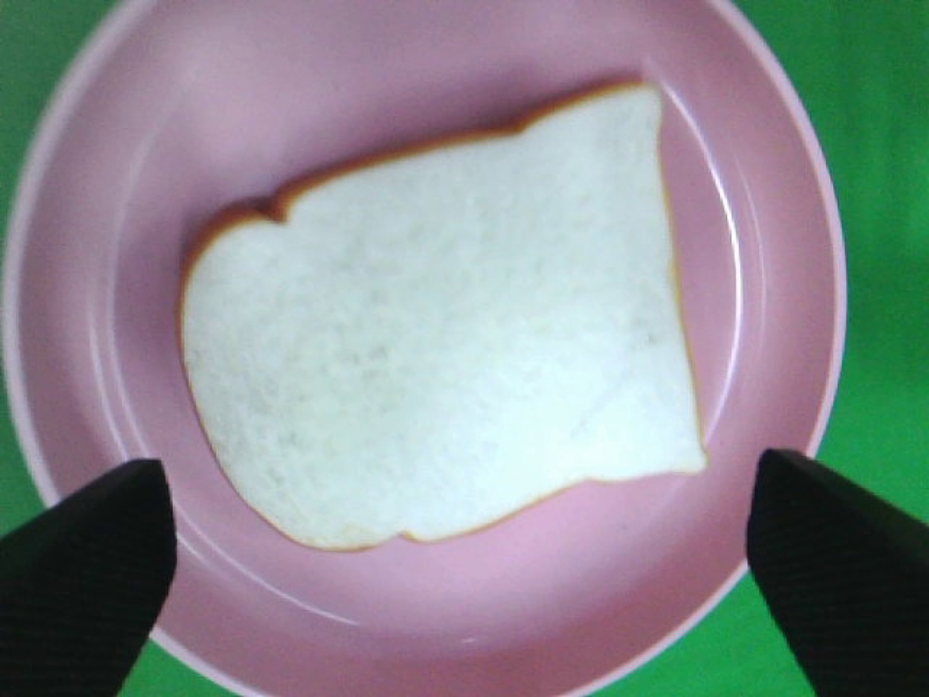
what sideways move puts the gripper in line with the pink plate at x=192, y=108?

left: 63 mm

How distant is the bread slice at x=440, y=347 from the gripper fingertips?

70 mm

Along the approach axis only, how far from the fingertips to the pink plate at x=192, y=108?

77 mm

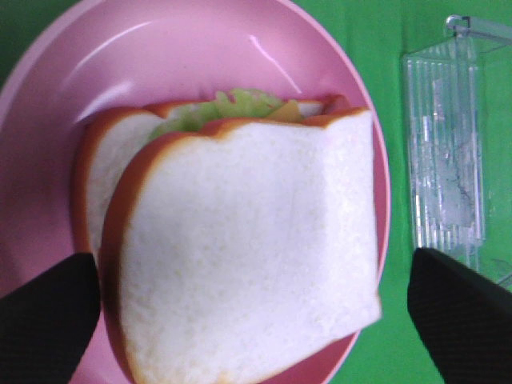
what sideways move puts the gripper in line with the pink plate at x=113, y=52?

left: 56 mm

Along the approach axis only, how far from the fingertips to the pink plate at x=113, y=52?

68 mm

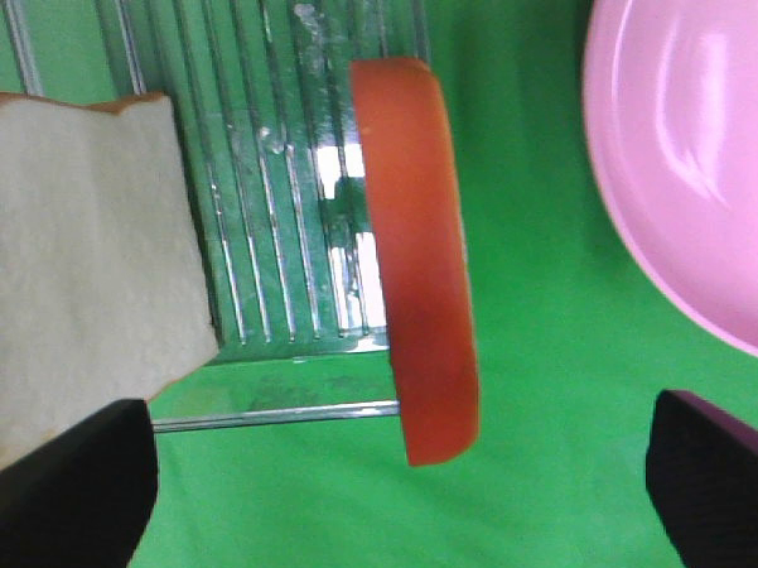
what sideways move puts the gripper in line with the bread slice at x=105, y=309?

left: 93 mm

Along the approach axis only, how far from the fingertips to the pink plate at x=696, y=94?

139 mm

